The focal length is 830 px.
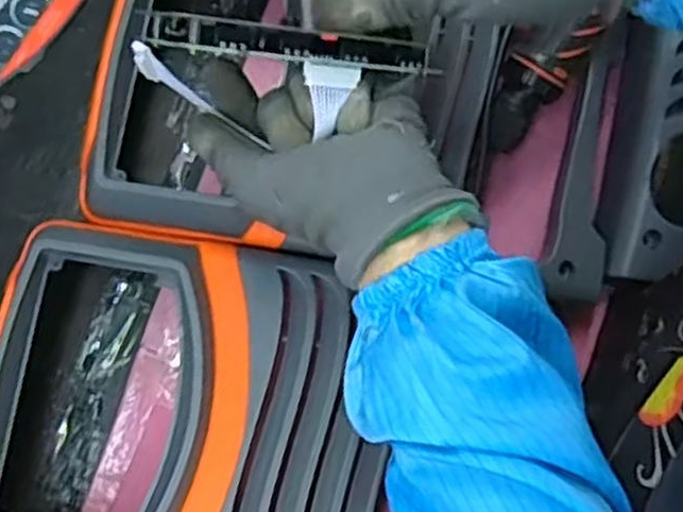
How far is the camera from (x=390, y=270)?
352 millimetres

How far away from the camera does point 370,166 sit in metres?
0.36

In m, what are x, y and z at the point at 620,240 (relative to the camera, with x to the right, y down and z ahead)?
(0.169, -0.010, 0.511)

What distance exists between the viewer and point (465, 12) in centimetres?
37.1

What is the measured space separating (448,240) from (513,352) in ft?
0.19

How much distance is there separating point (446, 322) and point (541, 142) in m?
0.28

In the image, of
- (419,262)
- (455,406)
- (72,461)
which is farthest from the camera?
(72,461)

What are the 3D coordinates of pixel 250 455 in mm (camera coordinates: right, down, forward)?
(-51, 111, 472)

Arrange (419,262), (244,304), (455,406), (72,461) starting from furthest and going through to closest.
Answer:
(72,461), (244,304), (419,262), (455,406)

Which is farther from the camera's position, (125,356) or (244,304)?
(125,356)

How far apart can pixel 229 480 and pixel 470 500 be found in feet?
0.63

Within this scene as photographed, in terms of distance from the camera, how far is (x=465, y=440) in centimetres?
30.9

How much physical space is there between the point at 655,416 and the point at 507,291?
72 millimetres

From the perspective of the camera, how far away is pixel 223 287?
1.553ft

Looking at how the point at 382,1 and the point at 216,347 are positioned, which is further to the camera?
the point at 216,347

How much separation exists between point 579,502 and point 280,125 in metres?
0.20

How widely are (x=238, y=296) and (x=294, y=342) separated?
4.1 cm

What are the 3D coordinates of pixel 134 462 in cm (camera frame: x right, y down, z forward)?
(-13.0, 12.9, 52.6)

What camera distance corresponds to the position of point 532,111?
0.52m

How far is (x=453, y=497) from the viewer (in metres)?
0.31

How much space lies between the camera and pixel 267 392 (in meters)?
0.47

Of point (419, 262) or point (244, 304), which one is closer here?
point (419, 262)

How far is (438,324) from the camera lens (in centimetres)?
33.2
